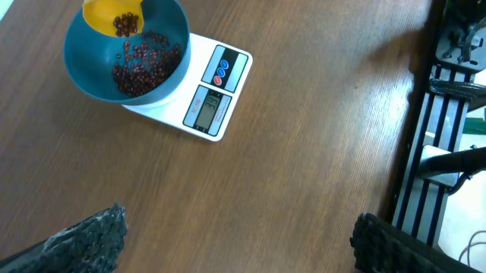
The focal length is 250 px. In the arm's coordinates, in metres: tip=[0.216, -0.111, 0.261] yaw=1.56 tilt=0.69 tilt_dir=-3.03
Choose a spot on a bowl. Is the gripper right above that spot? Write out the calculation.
Bowl: pixel (92, 48)
Going straight down, the gripper lands at: (261, 202)
Gap right in the picture ≈ -0.240 m
Gap up in the picture ≈ 0.212 m
Picture right, in the arm's axes = (cos(yaw), sin(yaw)) = (cos(1.56), sin(1.56)) = (0.011, 1.000)
Picture up, in the arm's axes = (-sin(yaw), cos(yaw)) = (-1.000, 0.011)
Move = gap right × picture right + gap up × picture up = -0.240 × (0.011, 1.000) + 0.212 × (-1.000, 0.011) = (-0.215, -0.238) m
New position = tip + move = (0.216, -0.111) + (-0.215, -0.238) = (0.001, -0.349) m
Length of the move = √((-0.215)² + (-0.238)²) = 0.321 m
Lined up (within 0.02 m)? 0.321 ≥ 0.02, so no
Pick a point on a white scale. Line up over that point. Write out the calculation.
White scale: pixel (196, 109)
Going straight down, the gripper lands at: (261, 202)
Gap right in the picture ≈ -0.096 m
Gap up in the picture ≈ 0.135 m
Picture right, in the arm's axes = (cos(yaw), sin(yaw)) = (cos(1.56), sin(1.56)) = (0.011, 1.000)
Picture up, in the arm's axes = (-sin(yaw), cos(yaw)) = (-1.000, 0.011)
Move = gap right × picture right + gap up × picture up = -0.096 × (0.011, 1.000) + 0.135 × (-1.000, 0.011) = (-0.136, -0.095) m
New position = tip + move = (0.216, -0.111) + (-0.136, -0.095) = (0.080, -0.206) m
Length of the move = √((-0.136)² + (-0.095)²) = 0.166 m
Lined up to begin with (within 0.02 m)? 0.166 ≥ 0.02, so no
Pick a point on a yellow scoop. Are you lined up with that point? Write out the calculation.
Yellow scoop: pixel (102, 10)
Going straight down, the gripper lands at: (261, 202)
Gap right in the picture ≈ -0.182 m
Gap up in the picture ≈ 0.220 m
Picture right, in the arm's axes = (cos(yaw), sin(yaw)) = (cos(1.56), sin(1.56)) = (0.011, 1.000)
Picture up, in the arm's axes = (-sin(yaw), cos(yaw)) = (-1.000, 0.011)
Move = gap right × picture right + gap up × picture up = -0.182 × (0.011, 1.000) + 0.220 × (-1.000, 0.011) = (-0.222, -0.180) m
New position = tip + move = (0.216, -0.111) + (-0.222, -0.180) = (-0.006, -0.291) m
Length of the move = √((-0.222)² + (-0.180)²) = 0.286 m
Lined up (within 0.02 m)? 0.286 ≥ 0.02, so no
